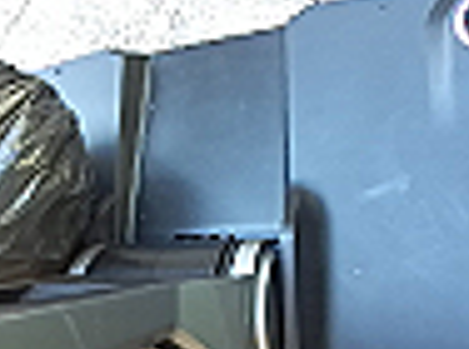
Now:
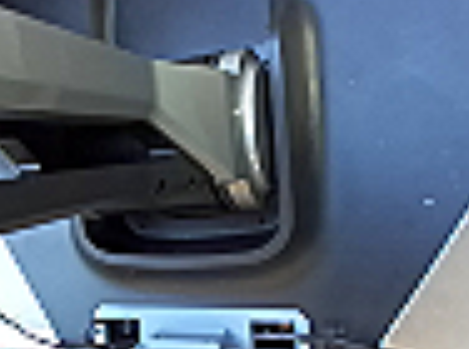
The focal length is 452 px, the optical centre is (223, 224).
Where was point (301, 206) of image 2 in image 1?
out of view
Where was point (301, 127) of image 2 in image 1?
[310, 314]
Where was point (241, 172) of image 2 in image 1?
out of view
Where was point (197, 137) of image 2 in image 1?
[211, 345]
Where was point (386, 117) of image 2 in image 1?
[393, 313]
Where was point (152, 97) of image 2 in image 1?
[173, 317]
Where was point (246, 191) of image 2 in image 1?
out of view
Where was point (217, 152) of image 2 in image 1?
out of view
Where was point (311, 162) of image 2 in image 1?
out of view
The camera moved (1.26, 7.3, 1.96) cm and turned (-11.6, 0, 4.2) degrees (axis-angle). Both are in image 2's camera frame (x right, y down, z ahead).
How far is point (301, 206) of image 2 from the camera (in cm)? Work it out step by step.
Match in image 1: out of view, so can't triangulate
Depth by eye ≈ 37.8 cm
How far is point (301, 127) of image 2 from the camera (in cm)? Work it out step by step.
Match in image 1: (310, 314)
Lens distortion: small
Without the rotation = (310, 314) rotated by (11.6, 0, -4.2) degrees = (311, 215)
Disparity in y = 215 - 127 = 88 px
Pixels from centre = 215 - 224 = -9 px
Depth = (focal length × move down - pixels from centre × move ahead) / disparity = (452 × 7.3 - (-9) × 1.96) / 88 = (3299.6 - (-17.64)) / 88 = 3317.24 / 88 = 37.7 cm
